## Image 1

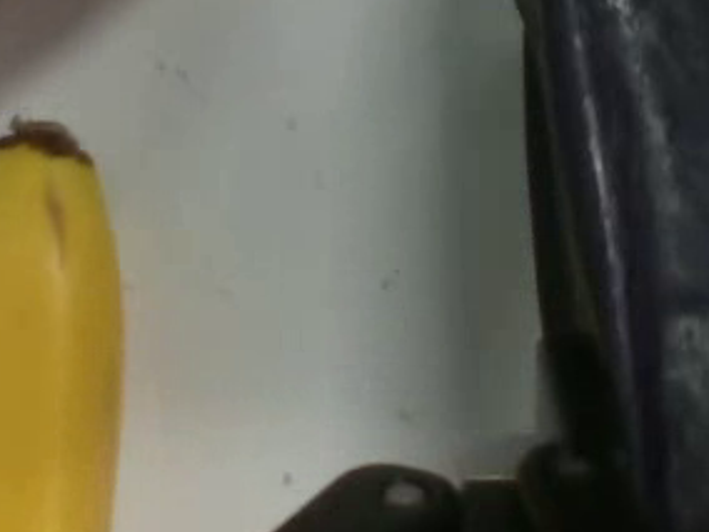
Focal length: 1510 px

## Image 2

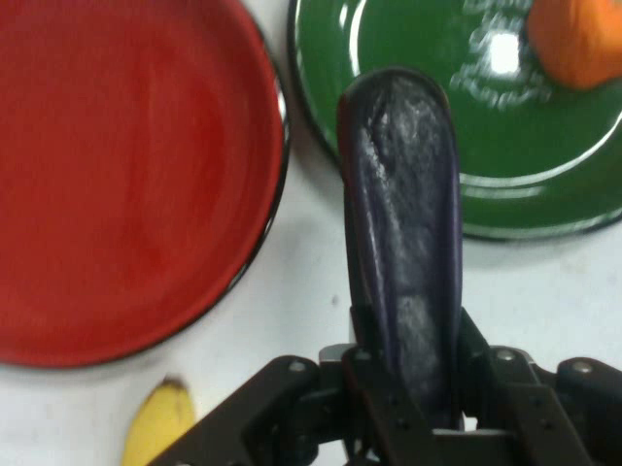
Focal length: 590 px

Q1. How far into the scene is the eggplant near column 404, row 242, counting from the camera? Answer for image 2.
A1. The estimated depth of the eggplant near column 404, row 242 from the camera is 15.5 centimetres.

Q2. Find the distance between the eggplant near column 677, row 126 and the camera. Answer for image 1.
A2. From the lens, the eggplant near column 677, row 126 is about 15.7 centimetres away.

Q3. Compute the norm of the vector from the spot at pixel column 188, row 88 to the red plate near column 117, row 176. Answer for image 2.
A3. In the real scene, the spot at pixel column 188, row 88 and the red plate near column 117, row 176 are separated by 6.1 centimetres, point to point.

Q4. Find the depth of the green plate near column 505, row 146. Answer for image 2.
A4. The green plate near column 505, row 146 is at a depth of 30.5 centimetres.

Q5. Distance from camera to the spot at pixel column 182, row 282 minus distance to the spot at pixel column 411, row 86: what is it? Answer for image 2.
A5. Relative to the camera, the spot at pixel column 182, row 282 is deeper than the spot at pixel column 411, row 86 by 15.0 centimetres.

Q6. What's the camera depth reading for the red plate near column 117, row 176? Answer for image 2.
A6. Seen from the camera, the red plate near column 117, row 176 lies at a depth of 31.7 centimetres.

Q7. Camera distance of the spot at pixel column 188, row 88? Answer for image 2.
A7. The depth of the spot at pixel column 188, row 88 is 31.7 centimetres.

